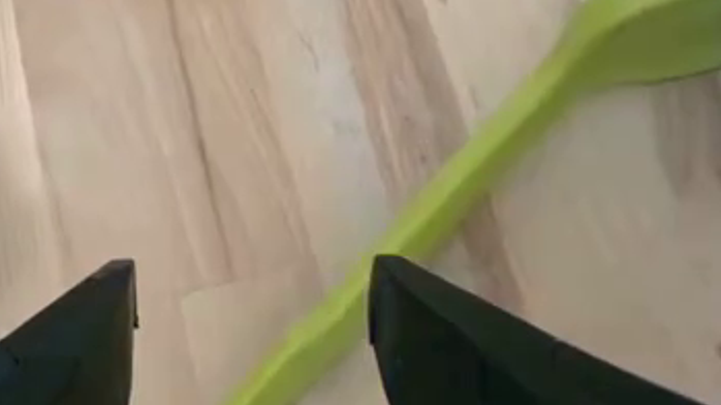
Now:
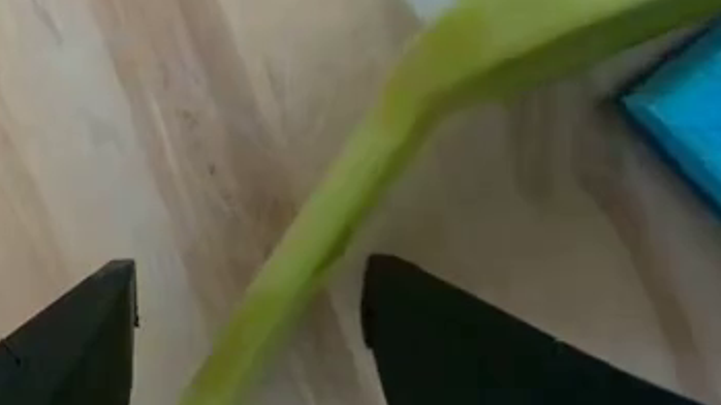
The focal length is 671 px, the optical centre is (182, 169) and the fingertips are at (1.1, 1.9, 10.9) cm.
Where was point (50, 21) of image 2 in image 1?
[313, 53]
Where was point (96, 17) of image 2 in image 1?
[346, 51]
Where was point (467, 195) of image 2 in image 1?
[620, 180]
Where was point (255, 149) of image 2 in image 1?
[456, 144]
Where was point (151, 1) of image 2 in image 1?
[387, 40]
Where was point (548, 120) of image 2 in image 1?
[688, 126]
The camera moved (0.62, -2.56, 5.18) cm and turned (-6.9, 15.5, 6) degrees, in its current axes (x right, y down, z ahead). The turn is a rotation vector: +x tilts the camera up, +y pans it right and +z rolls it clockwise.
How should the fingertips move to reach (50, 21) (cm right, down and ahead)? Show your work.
In image 1: (313, 53)
Lens distortion: small
Without the rotation = (313, 53) rotated by (6.9, -15.5, -6) degrees = (114, -34)
Disparity in x = 114 - 50 = 64 px
Pixels from centre = 114 - 182 = -68 px
Depth = (focal length * move right - pixels from centre * move ahead) / disparity = (671 * 0.62 - (-68) * 5.18) / 64 = (416.02 - (-352.24)) / 64 = 768.26 / 64 = 12.0 cm
Right of the camera = (x - centre x) * depth / focal length = (50 - 182) * 12.0 / 671 = -2.4 cm
Down from the camera = (y - centre y) * depth / focal length = (21 - 169) * 12.0 / 671 = -2.6 cm
Offset = (right, down, depth) - fingertips = (-2.4, -2.6, 12.0) - (1.1, 1.9, 10.9) = (-3.5, -4.5, 1.1) cm
Between the fingers? no
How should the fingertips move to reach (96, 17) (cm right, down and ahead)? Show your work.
In image 1: (346, 51)
Lens distortion: small
Without the rotation = (346, 51) rotated by (6.9, -15.5, -6) degrees = (146, -38)
Disparity in y = -38 - 17 = -55 px
Pixels from centre = -38 - 169 = -207 px
Depth = (focal length * move down - pixels from centre * move ahead) / disparity = (671 * (-2.56) - (-207) * 5.18) / (-55) = (-1717.76 - (-1072.26)) / (-55) = -645.5 / (-55) = 11.7 cm
Right of the camera = (x - centre x) * depth / focal length = (96 - 182) * 11.7 / 671 = -1.5 cm
Down from the camera = (y - centre y) * depth / focal length = (17 - 169) * 11.7 / 671 = -2.7 cm
Offset = (right, down, depth) - fingertips = (-1.5, -2.7, 11.7) - (1.1, 1.9, 10.9) = (-2.6, -4.6, 0.8) cm
Between the fingers? no
